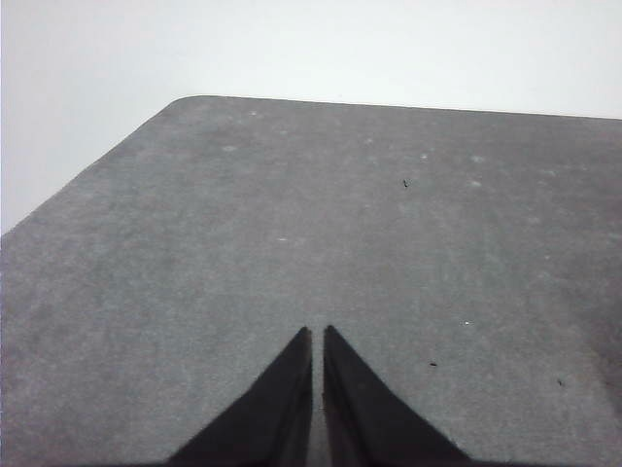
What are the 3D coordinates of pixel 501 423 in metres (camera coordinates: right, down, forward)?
(0.097, 0.101, 0.236)

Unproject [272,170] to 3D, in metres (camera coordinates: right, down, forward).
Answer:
(-0.052, -0.072, 0.497)

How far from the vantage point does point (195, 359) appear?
266 millimetres

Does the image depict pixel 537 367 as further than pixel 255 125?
No

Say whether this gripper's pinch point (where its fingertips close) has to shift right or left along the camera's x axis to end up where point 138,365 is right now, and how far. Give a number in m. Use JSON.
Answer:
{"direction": "left", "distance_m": 0.107}

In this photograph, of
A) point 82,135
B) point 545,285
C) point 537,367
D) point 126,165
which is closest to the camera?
point 537,367

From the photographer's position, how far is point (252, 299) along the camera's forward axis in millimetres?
314

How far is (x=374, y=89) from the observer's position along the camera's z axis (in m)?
0.70

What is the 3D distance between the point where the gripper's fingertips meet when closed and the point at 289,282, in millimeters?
208

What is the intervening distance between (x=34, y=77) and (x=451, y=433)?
2.634ft

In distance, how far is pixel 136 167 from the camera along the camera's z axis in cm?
49.1

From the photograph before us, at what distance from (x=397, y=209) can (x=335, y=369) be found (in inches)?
13.62

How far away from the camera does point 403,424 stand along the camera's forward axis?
76mm

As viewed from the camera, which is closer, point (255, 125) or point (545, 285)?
point (545, 285)

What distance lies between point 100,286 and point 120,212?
108 mm

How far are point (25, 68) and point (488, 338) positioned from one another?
79.2 cm

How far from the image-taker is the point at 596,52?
2.136ft

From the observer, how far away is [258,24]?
661mm

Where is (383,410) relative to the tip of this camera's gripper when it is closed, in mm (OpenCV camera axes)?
(11, 2, -44)

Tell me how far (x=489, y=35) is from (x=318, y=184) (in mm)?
387

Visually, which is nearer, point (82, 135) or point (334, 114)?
point (334, 114)

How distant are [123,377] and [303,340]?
0.19 metres

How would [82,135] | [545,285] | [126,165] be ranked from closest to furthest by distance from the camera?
[545,285] < [126,165] < [82,135]

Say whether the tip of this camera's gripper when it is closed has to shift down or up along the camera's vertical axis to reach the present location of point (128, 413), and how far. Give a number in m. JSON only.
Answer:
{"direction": "down", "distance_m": 0.065}

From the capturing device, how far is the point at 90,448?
8.56 inches

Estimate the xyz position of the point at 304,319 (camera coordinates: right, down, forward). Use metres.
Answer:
(-0.009, 0.058, 0.298)

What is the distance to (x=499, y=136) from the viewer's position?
60.9 centimetres
